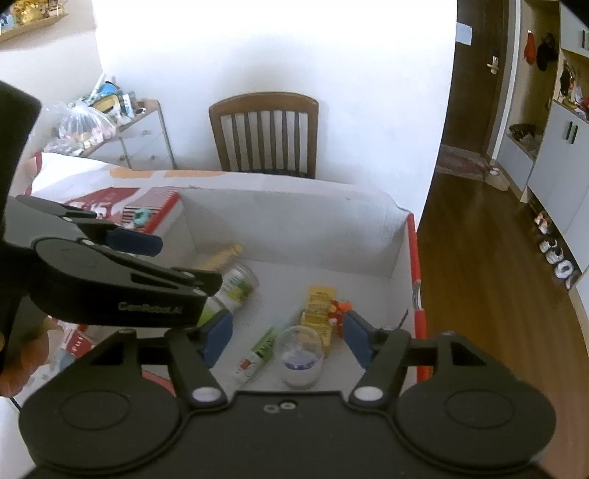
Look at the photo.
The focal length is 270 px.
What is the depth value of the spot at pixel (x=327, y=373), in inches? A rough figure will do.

Around 10 inches.

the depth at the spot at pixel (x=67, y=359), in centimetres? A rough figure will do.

Around 26 centimetres.

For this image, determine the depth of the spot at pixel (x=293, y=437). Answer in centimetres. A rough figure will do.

Around 4 centimetres.

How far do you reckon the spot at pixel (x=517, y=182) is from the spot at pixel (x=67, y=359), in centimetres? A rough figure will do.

Around 284 centimetres.

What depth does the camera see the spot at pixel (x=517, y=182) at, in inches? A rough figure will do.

Around 68 inches.

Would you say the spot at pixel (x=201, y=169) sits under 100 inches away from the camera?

Yes.

